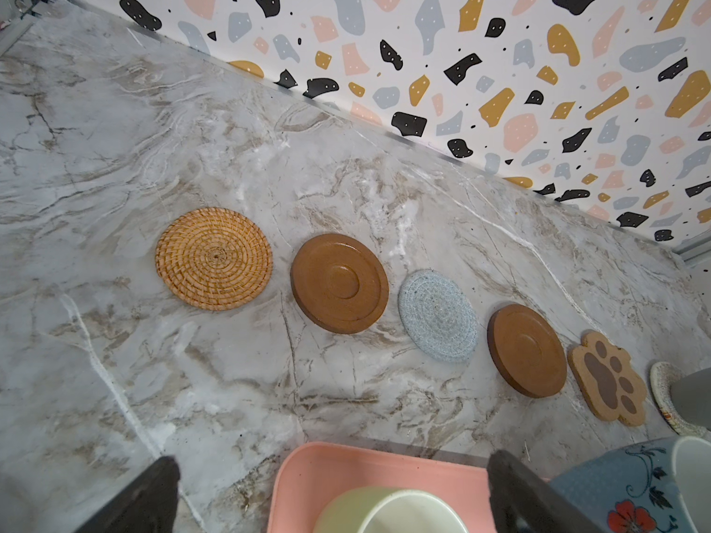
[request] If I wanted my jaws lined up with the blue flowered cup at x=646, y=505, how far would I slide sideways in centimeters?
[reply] Right 18.1 centimetres
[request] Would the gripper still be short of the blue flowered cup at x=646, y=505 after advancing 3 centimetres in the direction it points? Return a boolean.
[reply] True
